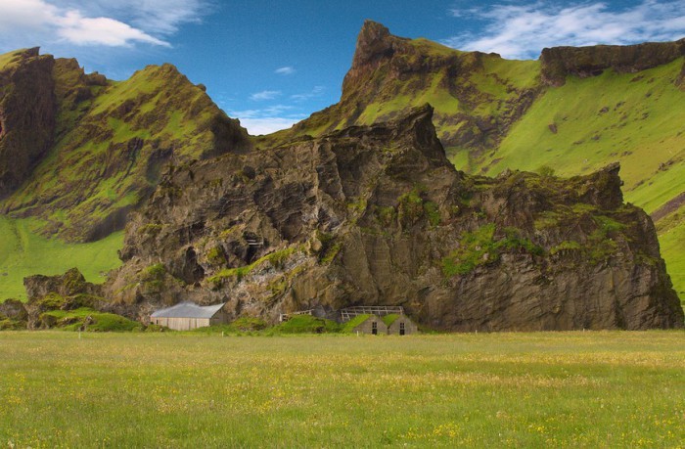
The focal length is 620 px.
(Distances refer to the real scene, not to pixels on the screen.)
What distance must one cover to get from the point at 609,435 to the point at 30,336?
74993 mm

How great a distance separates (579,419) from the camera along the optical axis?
20734mm

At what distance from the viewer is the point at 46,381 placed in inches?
1186

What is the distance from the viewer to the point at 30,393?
85.0 ft

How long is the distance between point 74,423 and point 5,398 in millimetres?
6487

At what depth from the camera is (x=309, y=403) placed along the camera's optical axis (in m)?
23.8

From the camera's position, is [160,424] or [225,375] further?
[225,375]

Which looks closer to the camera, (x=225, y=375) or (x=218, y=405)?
(x=218, y=405)

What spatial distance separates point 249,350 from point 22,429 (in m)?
33.7

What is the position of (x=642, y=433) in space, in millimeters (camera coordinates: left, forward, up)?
(-8958, 18641, -6255)

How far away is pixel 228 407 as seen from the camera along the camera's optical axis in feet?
75.3

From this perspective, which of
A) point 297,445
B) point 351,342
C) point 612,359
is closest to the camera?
point 297,445

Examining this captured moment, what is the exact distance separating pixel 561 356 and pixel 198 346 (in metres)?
32.1

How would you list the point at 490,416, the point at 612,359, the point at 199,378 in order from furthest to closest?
the point at 612,359 → the point at 199,378 → the point at 490,416

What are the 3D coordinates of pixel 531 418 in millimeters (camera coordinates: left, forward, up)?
(-6343, 20906, -6490)

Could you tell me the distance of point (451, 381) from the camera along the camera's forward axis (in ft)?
96.5

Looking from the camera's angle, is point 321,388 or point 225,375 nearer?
point 321,388

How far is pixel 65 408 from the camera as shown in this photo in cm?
2262

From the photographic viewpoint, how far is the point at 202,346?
58406 millimetres

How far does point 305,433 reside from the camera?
1861cm

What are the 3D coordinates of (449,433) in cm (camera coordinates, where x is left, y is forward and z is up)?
(-318, 1852, -621)

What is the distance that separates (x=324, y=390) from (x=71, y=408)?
33.1ft

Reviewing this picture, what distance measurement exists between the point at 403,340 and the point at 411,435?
52235 millimetres
